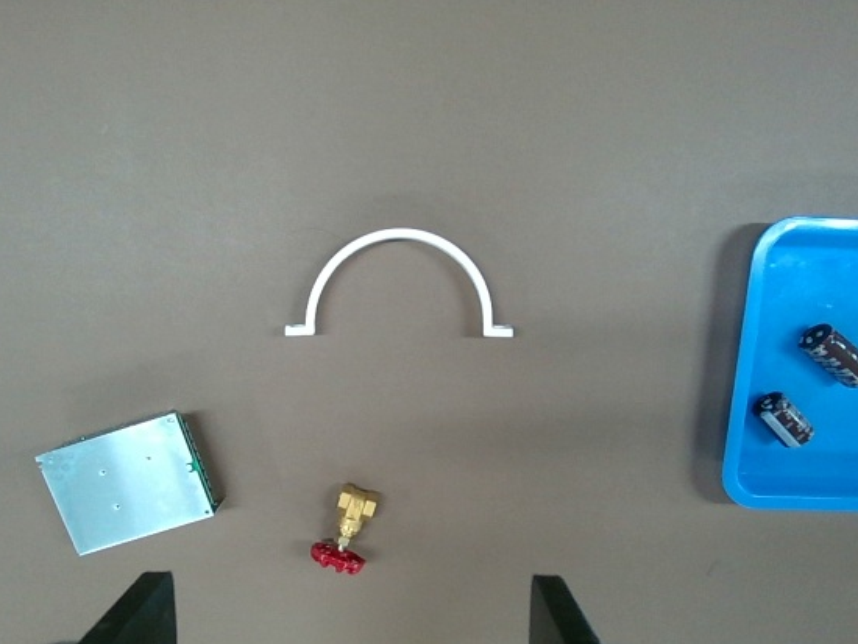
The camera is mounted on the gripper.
A box must be placed so both the electrolytic capacitor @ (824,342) and the white curved clip are to its right in the image. Which one should it sit just beside, the electrolytic capacitor or the white curved clip? the white curved clip
With sorted(objs, key=lambda o: -o.x), would the electrolytic capacitor appear after or before a detection at the image's centre column? before
If the image is covered over from the bottom upward, is the white curved clip hidden before the electrolytic capacitor? no
